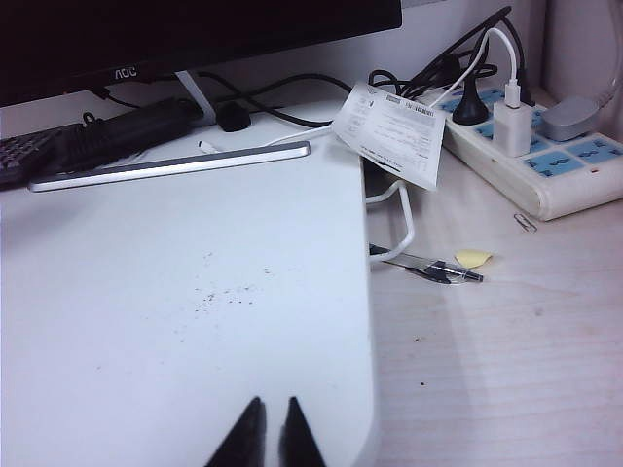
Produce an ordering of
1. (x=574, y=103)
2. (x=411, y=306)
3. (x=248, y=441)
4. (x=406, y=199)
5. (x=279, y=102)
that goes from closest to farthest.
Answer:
1. (x=248, y=441)
2. (x=411, y=306)
3. (x=406, y=199)
4. (x=574, y=103)
5. (x=279, y=102)

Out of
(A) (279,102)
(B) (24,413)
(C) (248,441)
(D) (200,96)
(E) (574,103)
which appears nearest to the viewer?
(C) (248,441)

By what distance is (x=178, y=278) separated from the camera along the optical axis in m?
0.294

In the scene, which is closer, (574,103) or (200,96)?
(574,103)

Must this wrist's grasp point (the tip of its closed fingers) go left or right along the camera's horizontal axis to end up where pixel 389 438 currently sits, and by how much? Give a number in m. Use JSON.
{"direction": "right", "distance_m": 0.049}

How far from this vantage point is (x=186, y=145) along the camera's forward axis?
1.639 feet

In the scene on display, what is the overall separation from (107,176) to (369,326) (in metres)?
0.348

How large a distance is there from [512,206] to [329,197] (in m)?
0.173

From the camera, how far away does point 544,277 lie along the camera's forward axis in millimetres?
323

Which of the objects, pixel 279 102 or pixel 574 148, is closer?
pixel 574 148

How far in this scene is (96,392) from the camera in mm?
226

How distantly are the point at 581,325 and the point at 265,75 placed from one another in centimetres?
47.3

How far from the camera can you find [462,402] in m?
0.256

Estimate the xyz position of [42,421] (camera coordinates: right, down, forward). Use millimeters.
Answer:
(-134, 93, 217)

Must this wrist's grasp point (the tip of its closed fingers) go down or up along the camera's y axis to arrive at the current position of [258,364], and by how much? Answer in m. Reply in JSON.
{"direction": "down", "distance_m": 0.029}

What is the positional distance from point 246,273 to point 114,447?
11.9 centimetres

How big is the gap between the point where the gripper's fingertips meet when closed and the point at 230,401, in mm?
122

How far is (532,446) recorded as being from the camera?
22.9 cm

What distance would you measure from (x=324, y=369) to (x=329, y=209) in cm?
14.5

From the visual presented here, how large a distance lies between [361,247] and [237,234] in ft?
0.319

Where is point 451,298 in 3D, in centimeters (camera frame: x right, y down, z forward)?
(9.8, 4.8, 32.4)

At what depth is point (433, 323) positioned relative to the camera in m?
0.307

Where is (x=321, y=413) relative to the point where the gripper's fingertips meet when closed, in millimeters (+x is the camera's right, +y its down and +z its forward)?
(11, 41, 96)

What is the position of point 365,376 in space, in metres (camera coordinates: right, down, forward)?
(0.022, 0.066, 0.204)

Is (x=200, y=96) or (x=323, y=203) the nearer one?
(x=323, y=203)

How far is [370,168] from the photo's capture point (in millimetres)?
448

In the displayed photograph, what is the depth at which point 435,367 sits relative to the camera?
278 mm
